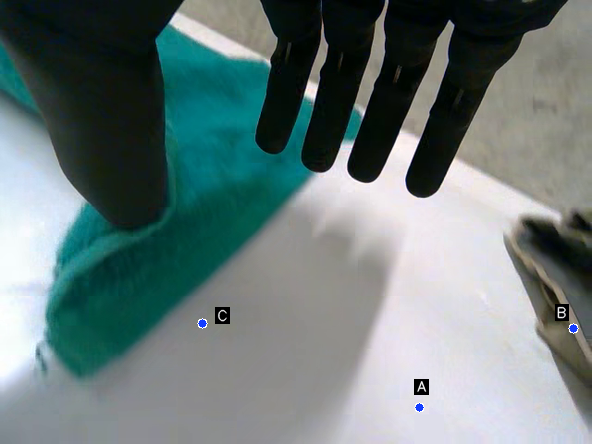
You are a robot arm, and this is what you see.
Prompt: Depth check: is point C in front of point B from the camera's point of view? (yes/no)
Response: yes

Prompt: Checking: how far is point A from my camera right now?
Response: 13.6 cm

